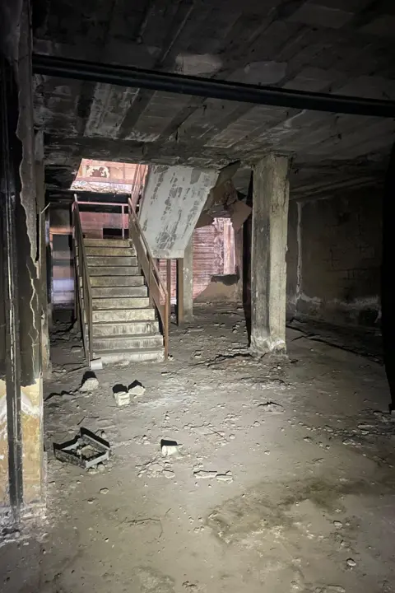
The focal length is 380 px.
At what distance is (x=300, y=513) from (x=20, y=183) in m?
2.55

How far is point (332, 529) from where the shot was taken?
86.8 inches

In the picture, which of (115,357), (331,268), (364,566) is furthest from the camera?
(331,268)

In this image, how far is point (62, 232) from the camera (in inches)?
398

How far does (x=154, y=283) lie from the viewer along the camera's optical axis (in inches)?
235

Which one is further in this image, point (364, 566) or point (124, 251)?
point (124, 251)

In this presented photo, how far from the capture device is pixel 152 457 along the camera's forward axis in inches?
117

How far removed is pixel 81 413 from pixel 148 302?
2.81 metres

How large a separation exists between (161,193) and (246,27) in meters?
4.47

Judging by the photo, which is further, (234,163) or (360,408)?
(234,163)

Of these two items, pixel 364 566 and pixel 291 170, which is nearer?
pixel 364 566

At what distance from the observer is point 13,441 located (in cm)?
214

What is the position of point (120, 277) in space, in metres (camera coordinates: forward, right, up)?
(6.68, -1.36, 0.33)

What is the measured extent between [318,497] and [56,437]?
216 cm

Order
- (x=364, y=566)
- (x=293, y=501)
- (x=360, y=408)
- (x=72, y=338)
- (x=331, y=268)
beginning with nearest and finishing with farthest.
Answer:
(x=364, y=566), (x=293, y=501), (x=360, y=408), (x=72, y=338), (x=331, y=268)

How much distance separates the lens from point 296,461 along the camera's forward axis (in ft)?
9.64

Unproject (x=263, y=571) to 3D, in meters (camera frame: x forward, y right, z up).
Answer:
(1.91, 0.34, -1.40)

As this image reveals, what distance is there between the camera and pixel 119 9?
227cm

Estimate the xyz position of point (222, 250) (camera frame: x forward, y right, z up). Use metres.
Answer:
(13.75, 0.92, 1.67)

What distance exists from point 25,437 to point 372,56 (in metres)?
3.51

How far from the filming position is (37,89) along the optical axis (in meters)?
3.27

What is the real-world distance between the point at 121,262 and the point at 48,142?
104 inches

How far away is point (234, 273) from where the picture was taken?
12539 millimetres
